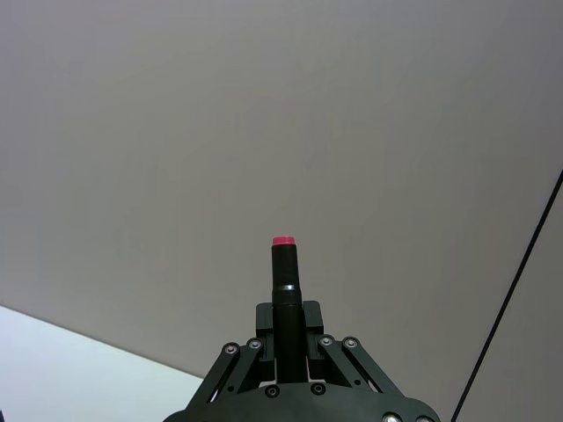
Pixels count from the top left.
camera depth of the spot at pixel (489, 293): 31.4 centimetres
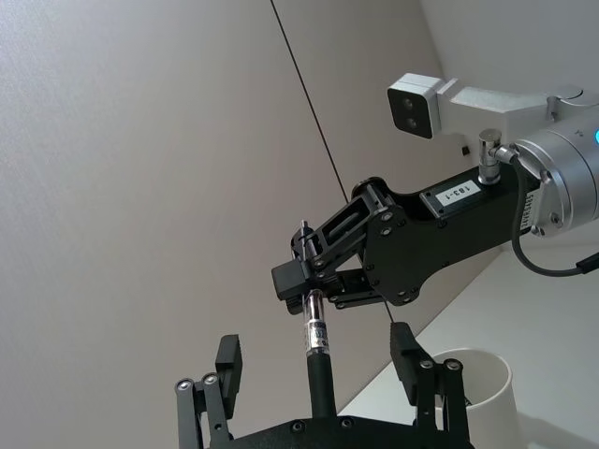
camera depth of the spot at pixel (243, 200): 47.9 centimetres
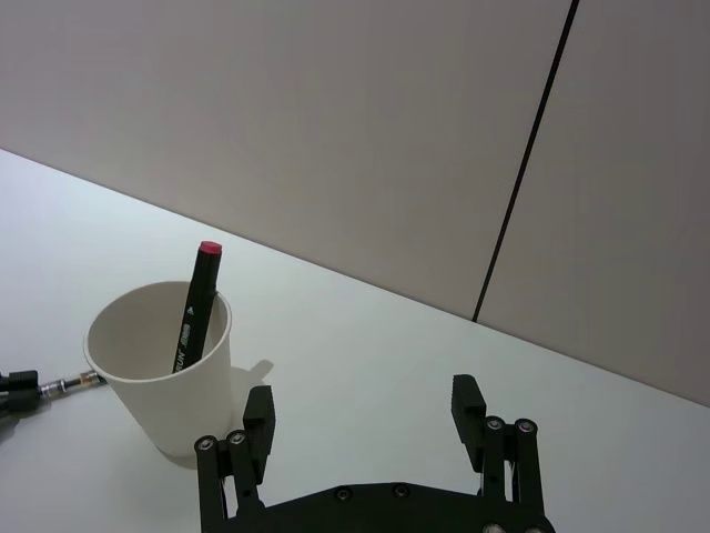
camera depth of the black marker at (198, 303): 27.9 centimetres
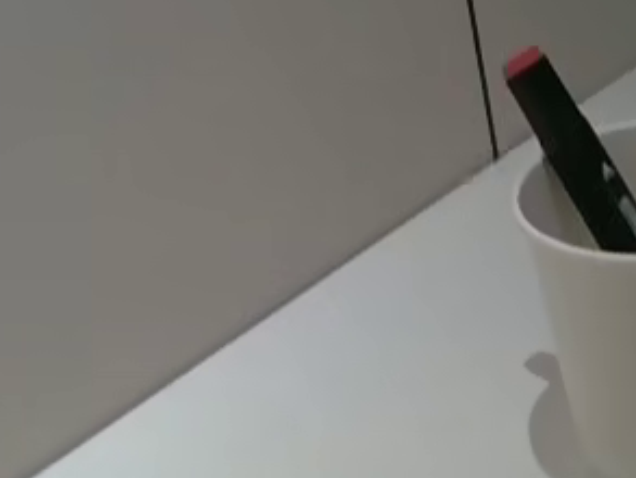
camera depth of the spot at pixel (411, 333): 41.0 centimetres
